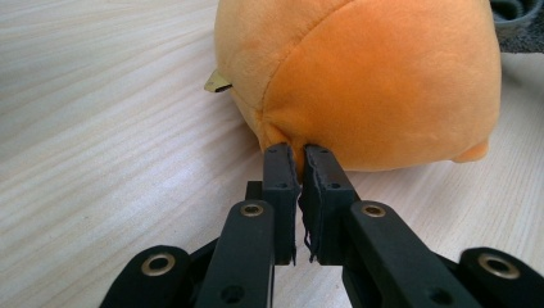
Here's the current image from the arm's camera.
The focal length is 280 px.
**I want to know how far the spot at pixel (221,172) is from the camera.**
0.140 m.

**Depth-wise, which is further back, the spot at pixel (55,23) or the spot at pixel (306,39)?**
The spot at pixel (55,23) lies farther out.

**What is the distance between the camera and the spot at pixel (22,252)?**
Maybe 0.102 m.

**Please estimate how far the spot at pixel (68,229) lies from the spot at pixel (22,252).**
Just about 0.015 m.

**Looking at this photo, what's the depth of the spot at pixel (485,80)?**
Its depth is about 0.104 m.

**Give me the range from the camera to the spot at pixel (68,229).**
It's roughly 0.110 m from the lens.

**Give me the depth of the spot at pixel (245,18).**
0.095 m, roughly.

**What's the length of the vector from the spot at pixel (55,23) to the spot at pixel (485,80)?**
It's about 0.234 m.

